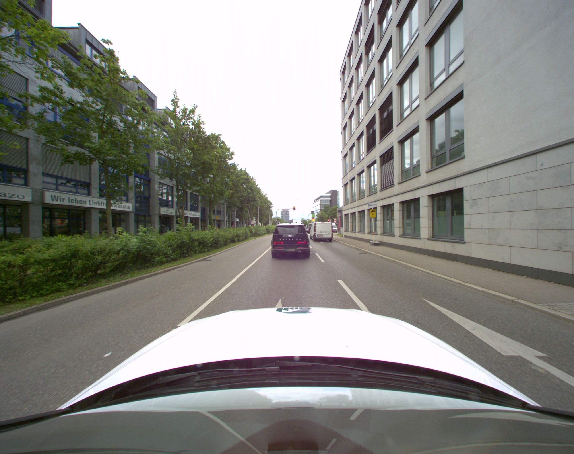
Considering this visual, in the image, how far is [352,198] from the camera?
77.2 ft

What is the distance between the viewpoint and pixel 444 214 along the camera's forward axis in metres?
9.36

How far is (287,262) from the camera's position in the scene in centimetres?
911

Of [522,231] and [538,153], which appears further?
[522,231]

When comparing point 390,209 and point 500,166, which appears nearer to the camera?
point 500,166

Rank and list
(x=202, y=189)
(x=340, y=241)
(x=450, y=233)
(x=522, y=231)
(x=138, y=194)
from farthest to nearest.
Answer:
(x=202, y=189) → (x=138, y=194) → (x=340, y=241) → (x=450, y=233) → (x=522, y=231)

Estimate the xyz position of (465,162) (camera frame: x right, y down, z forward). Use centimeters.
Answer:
(635, -226, 781)

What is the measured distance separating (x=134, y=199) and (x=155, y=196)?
8.01ft

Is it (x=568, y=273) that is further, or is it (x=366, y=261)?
(x=366, y=261)

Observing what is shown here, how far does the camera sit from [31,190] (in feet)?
40.6

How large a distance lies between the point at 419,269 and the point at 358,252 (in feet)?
17.8

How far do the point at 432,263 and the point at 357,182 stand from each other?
14.0 meters

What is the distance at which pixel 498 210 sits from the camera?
21.7ft

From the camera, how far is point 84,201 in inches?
609

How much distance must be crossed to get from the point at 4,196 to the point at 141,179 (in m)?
11.9

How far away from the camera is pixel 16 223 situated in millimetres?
14504

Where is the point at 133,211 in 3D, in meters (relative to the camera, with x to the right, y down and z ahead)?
(-15.09, -1.36, 20.62)

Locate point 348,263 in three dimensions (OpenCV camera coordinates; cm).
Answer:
(235, 152, 879)

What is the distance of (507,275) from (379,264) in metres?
3.58

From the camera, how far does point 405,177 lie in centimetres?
1278

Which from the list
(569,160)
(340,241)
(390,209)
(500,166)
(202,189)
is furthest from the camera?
(202,189)

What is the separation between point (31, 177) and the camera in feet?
41.0

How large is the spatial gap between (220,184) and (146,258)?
22.7 meters
